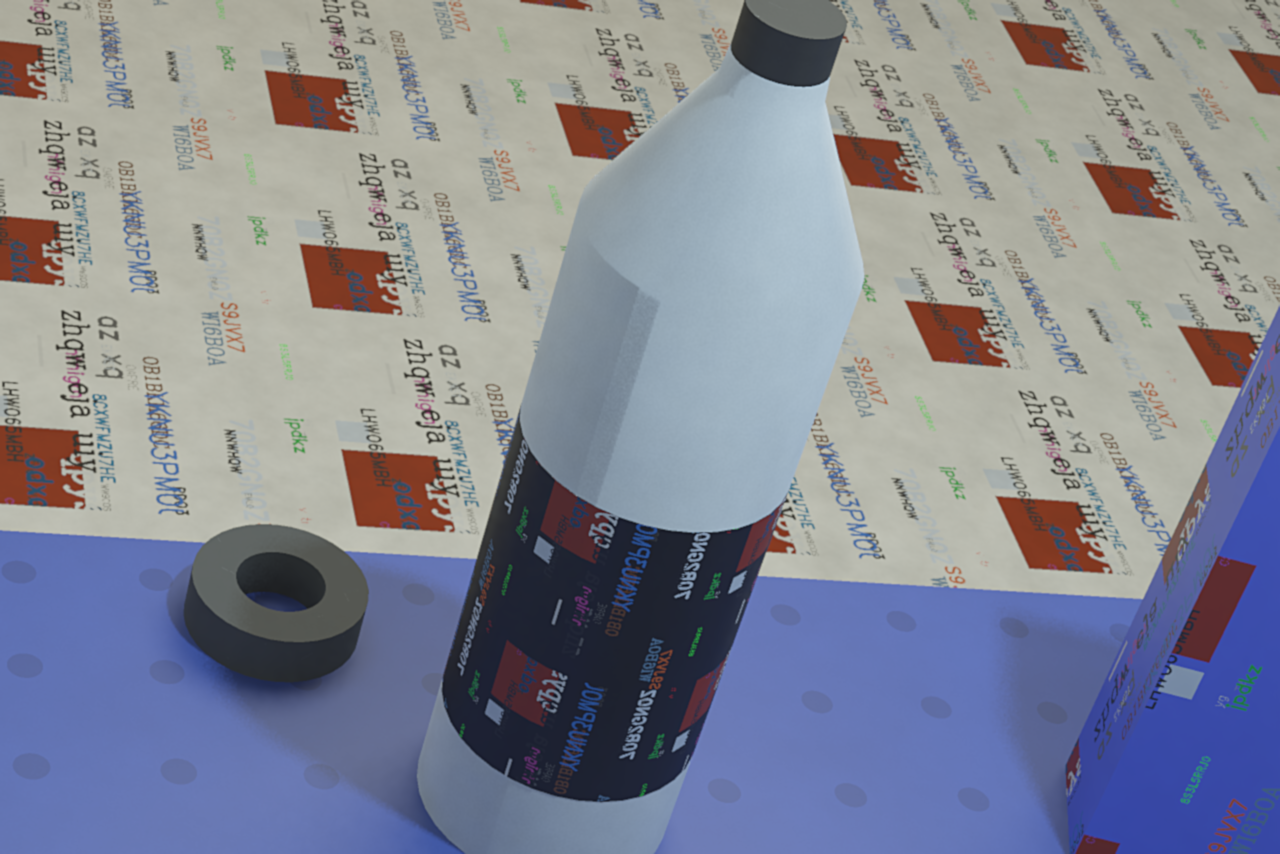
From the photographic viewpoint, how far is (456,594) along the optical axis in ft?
3.524

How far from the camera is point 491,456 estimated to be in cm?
266.2

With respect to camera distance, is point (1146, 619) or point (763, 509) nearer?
point (763, 509)

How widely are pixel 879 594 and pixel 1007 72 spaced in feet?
8.130

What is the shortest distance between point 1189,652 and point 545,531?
0.235 meters

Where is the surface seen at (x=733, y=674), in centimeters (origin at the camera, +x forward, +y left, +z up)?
(107.8, -3.5, -9.1)

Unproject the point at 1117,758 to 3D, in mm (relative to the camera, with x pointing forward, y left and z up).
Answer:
(1014, -166, -115)

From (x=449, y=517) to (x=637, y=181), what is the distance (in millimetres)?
1747

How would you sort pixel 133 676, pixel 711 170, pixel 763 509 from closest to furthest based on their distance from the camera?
pixel 711 170, pixel 763 509, pixel 133 676

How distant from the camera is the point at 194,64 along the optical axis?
10.093ft

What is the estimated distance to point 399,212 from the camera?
294.9cm

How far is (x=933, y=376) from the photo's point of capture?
295.8cm

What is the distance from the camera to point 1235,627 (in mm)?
974

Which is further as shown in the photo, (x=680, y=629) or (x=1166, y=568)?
(x=1166, y=568)

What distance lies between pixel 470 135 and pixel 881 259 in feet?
1.502

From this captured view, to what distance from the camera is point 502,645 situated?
924mm

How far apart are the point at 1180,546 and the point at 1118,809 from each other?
0.318ft

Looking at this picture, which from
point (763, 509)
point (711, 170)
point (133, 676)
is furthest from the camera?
point (133, 676)

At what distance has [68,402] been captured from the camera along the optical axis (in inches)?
101.12

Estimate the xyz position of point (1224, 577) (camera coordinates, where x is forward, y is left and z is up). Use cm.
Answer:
(96.2, -19.3, -5.0)

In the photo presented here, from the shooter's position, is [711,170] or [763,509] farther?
[763,509]

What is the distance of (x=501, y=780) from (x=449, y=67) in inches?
91.49

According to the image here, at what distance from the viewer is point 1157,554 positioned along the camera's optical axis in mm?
2808
